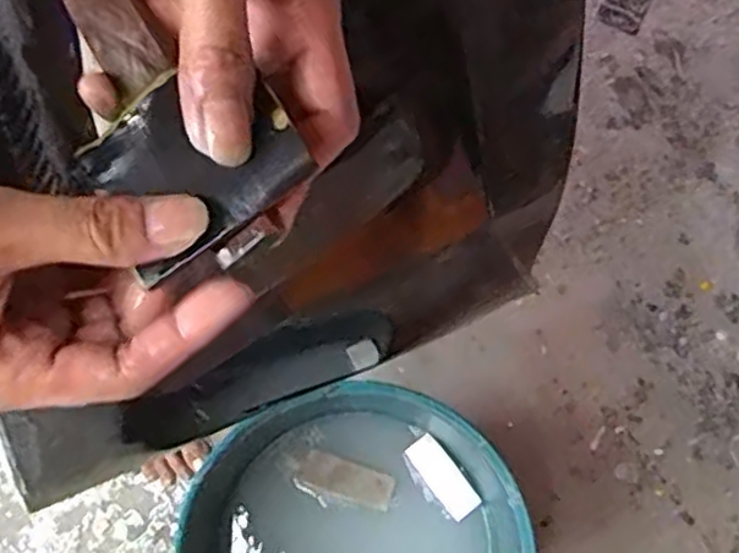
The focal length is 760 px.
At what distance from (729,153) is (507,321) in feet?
1.406

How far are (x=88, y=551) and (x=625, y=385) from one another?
2.377 ft

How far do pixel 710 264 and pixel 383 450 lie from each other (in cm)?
57.2

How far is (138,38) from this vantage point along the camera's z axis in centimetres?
25.9

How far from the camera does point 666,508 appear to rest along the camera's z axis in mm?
988

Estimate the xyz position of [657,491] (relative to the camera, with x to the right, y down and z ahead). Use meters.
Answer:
(0.375, 0.280, 0.991)

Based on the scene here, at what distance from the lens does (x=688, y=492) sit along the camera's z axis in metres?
0.990

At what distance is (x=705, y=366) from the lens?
1.031 meters

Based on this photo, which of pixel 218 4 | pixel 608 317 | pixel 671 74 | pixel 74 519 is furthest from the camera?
pixel 671 74

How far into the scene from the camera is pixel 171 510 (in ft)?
3.177

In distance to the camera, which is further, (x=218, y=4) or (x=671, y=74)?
(x=671, y=74)

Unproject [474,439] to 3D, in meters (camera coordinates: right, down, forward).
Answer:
(0.095, 0.149, 0.694)

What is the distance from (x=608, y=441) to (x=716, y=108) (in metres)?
0.533

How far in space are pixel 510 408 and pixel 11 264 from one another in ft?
2.834

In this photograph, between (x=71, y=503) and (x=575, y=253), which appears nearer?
(x=71, y=503)

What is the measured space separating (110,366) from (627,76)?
1085 millimetres

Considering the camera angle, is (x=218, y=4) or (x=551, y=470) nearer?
(x=218, y=4)

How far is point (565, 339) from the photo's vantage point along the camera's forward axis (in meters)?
1.043

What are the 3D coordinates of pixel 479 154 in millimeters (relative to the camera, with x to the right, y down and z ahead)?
(70, -78, 487)

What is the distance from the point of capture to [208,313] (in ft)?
0.800

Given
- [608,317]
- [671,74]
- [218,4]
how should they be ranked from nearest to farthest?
1. [218,4]
2. [608,317]
3. [671,74]

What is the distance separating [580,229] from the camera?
1.080 metres

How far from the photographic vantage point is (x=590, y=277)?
3.500 feet
